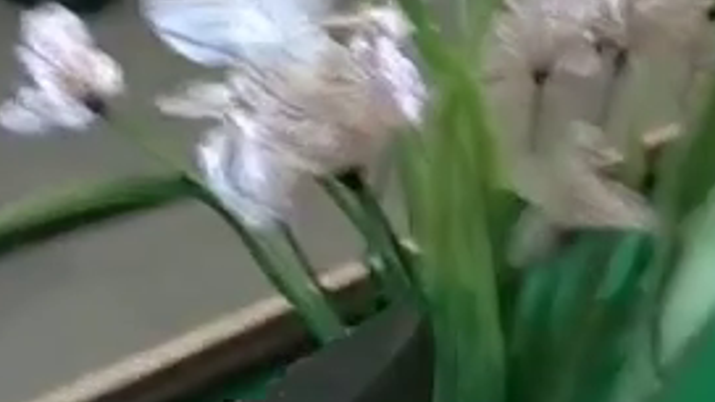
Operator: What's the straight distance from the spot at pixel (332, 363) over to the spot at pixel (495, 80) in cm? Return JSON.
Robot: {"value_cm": 7.5}
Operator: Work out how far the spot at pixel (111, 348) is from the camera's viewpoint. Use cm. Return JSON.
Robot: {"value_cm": 148.6}
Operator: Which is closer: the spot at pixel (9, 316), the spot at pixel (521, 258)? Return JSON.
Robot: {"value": "spot at pixel (521, 258)"}
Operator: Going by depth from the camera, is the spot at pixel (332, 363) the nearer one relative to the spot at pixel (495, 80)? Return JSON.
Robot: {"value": true}
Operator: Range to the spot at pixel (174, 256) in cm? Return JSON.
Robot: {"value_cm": 164.3}
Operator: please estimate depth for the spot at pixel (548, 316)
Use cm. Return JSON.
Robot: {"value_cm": 15.5}
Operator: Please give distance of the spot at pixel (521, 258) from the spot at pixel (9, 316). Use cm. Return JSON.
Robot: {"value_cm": 152.8}
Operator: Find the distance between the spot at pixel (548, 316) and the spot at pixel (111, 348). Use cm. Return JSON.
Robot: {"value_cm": 141.0}
